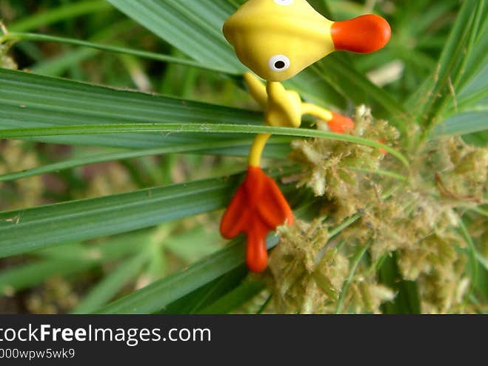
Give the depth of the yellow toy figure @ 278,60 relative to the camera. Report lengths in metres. approx. 0.15 metres
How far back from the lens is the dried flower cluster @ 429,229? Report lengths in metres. approx. 0.18 metres
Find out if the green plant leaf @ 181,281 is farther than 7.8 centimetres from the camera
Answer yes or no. yes
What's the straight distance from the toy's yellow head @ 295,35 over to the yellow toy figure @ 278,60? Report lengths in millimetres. approx. 6 millimetres
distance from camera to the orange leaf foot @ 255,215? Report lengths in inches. approx. 7 inches
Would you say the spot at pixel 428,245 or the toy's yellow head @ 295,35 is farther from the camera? the spot at pixel 428,245
